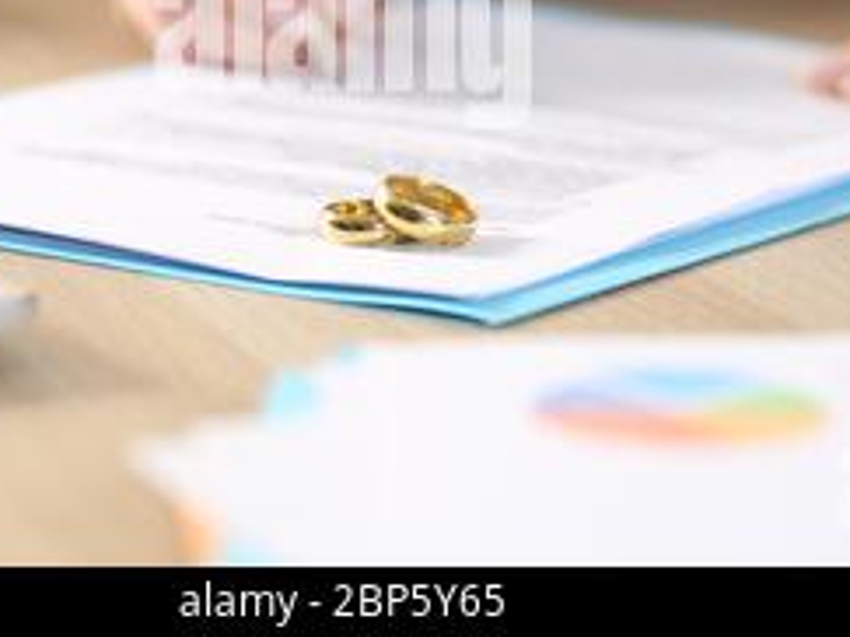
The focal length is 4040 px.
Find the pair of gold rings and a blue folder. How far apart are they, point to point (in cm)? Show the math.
Pair of gold rings: pixel (404, 215), depth ≈ 92.5 cm
Blue folder: pixel (589, 271), depth ≈ 91.6 cm
Offset in the image plane ≈ 4.4 cm
Depth offset = 92.5 - 91.6 = 0.9 cm
Straight-line distance = sqrt(offset in the image plane^2 + depth offset^2) = sqrt(4.4^2 + 0.9^2) = 4.5 cm
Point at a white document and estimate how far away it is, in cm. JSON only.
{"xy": [316, 152], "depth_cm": 100.9}
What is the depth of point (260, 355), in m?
0.875
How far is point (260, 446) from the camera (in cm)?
77.6
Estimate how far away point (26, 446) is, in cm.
82.8
